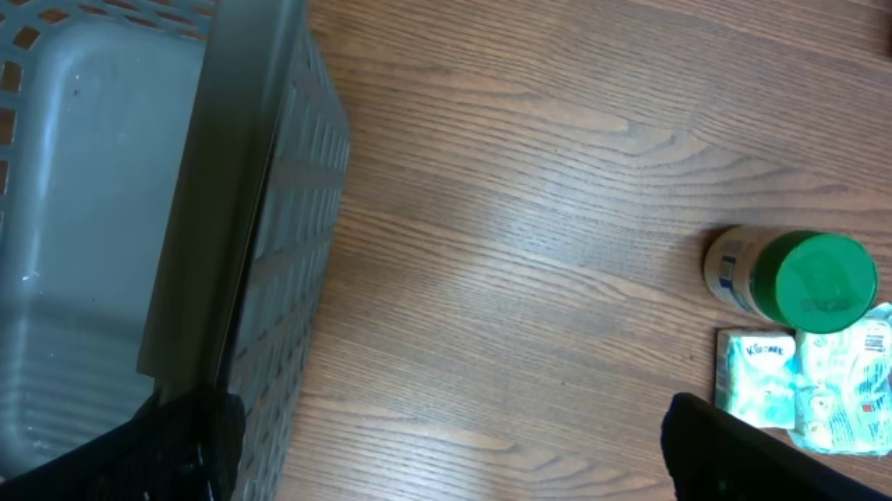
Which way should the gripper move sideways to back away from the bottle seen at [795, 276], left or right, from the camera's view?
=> left
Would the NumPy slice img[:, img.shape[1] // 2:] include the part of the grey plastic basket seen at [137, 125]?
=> no
